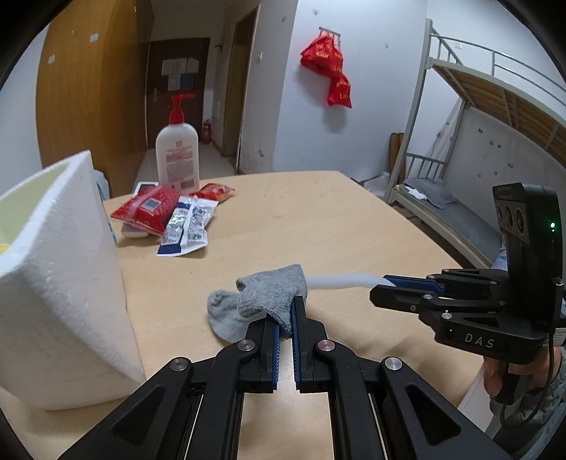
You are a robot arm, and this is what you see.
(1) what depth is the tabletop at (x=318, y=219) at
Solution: About 38.6 centimeters from the camera.
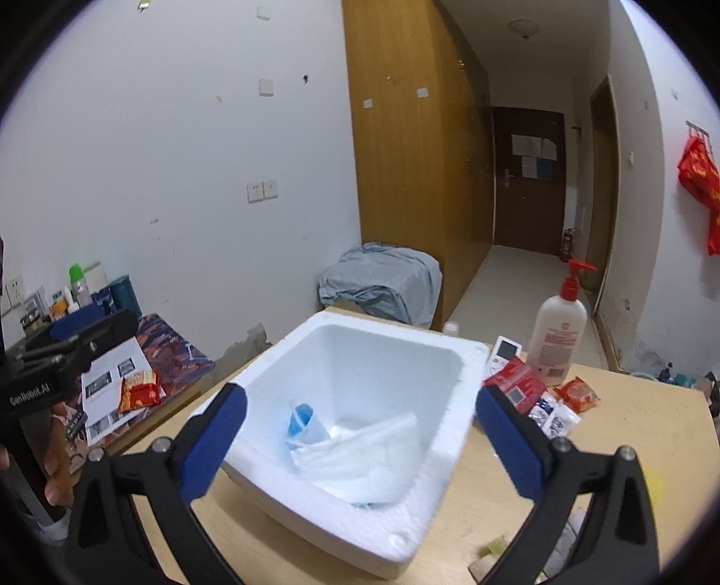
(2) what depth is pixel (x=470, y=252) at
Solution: About 225.8 centimeters from the camera.
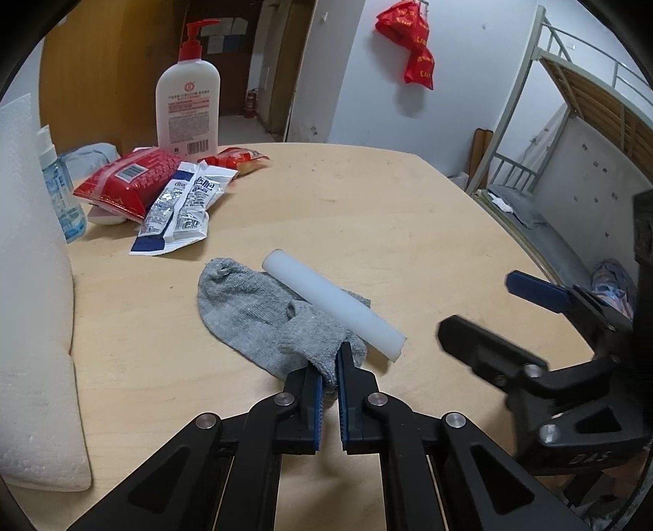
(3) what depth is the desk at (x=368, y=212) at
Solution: About 27.2 centimeters from the camera.
